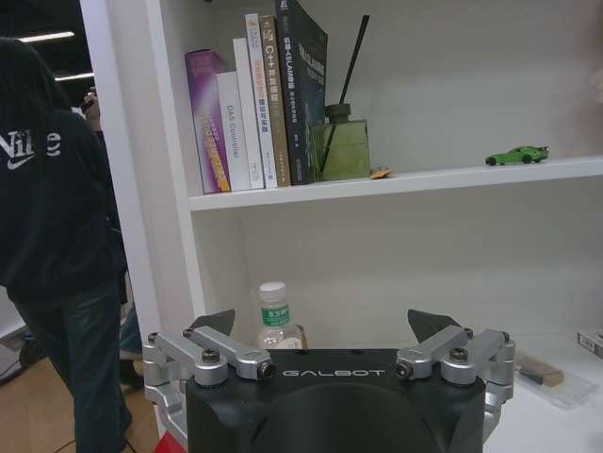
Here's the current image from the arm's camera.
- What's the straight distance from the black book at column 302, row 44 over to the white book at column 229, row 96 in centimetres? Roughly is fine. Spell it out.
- thirteen centimetres
